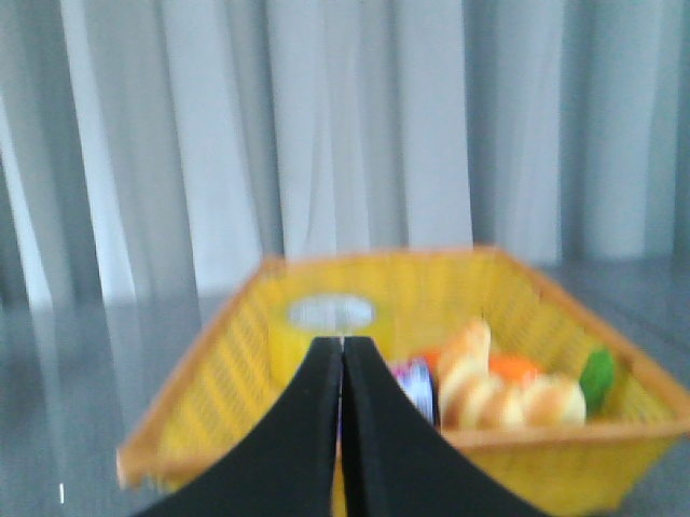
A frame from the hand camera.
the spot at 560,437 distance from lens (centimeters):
25.9
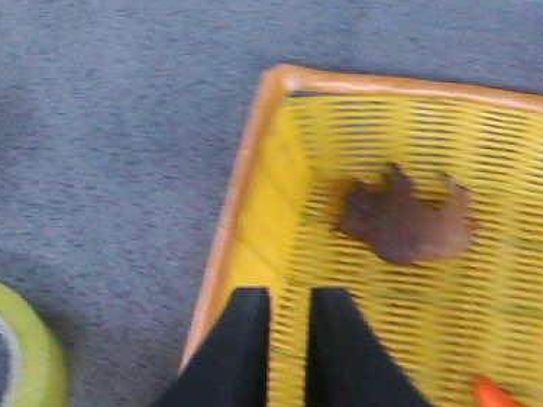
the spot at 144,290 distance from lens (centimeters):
44.3
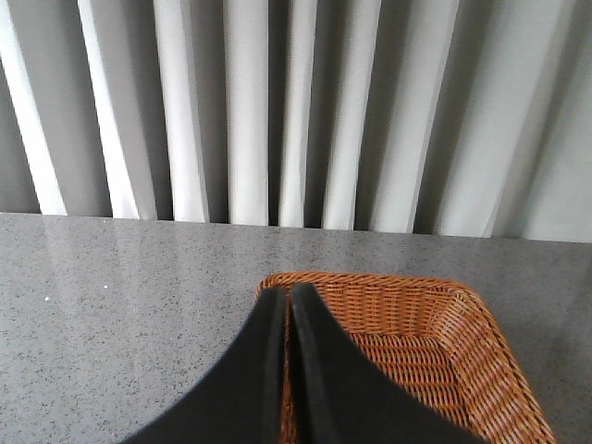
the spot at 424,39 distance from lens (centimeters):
56.9
